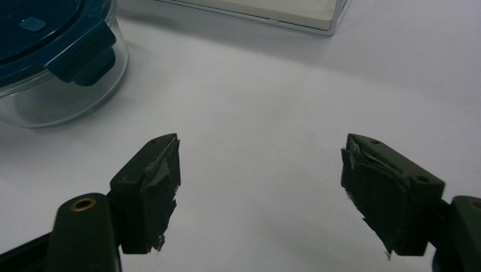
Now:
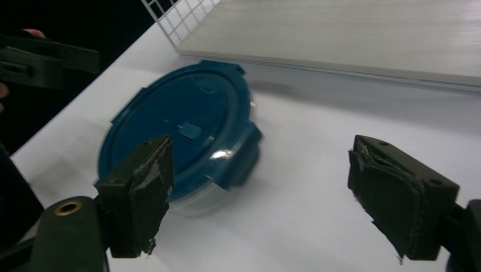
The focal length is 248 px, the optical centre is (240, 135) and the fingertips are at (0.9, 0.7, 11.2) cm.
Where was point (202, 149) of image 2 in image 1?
[43, 41]
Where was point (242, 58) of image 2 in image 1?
out of view
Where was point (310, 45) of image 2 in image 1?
out of view
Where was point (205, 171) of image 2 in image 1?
[40, 60]
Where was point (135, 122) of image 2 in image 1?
out of view
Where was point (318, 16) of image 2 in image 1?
out of view
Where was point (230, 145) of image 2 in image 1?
[74, 38]
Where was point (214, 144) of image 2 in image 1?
[58, 37]
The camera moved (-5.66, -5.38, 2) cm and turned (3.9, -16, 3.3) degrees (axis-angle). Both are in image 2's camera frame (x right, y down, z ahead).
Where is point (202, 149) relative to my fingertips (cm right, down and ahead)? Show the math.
In image 1: (43, 41)
Lens distortion: small
Without the rotation = (43, 41) rotated by (-3.9, 16, -3.3) degrees = (136, 80)
Parallax in y = 80 - 149 = -69 px
Pixels from centre = 80 - 135 = -55 px
Depth = (focal length * move down - pixels from centre * move ahead) / parallax = (248 * (-5.38) - (-55) * 2) / (-69) = (-1334.24 - (-110)) / (-69) = -1224.24 / (-69) = 17.7 cm
Right of the camera = (x - centre x) * depth / focal length = (202 - 240) * 17.7 / 248 = -2.7 cm
Down from the camera = (y - centre y) * depth / focal length = (149 - 135) * 17.7 / 248 = 1.0 cm
Offset = (right, down, depth) - fingertips = (-2.7, 1.0, 17.7) - (0.9, 0.7, 11.2) = (-3.6, 0.3, 6.5) cm
Would closing now pinch that exact spot? no
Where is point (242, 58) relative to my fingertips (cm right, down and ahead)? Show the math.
In image 1: out of view, so can't triangulate
Depth: about 32.8 cm
Right of the camera = (x - centre x) * depth / focal length = (242 - 240) * 32.8 / 248 = 0.3 cm
Down from the camera = (y - centre y) * depth / focal length = (58 - 135) * 32.8 / 248 = -10.2 cm
Offset = (right, down, depth) - fingertips = (0.3, -10.2, 32.8) - (0.9, 0.7, 11.2) = (-0.6, -10.9, 21.6) cm
Would closing now pinch that exact spot? no
